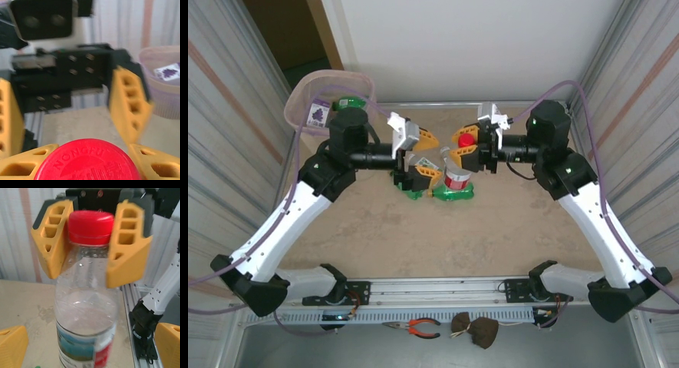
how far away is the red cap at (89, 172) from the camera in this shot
50mm
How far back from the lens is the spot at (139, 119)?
137mm
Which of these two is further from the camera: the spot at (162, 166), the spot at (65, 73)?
the spot at (65, 73)
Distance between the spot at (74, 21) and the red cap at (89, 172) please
110mm
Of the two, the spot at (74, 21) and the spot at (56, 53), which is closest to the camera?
the spot at (74, 21)
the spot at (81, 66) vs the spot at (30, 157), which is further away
the spot at (81, 66)
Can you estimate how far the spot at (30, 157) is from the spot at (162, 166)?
53mm
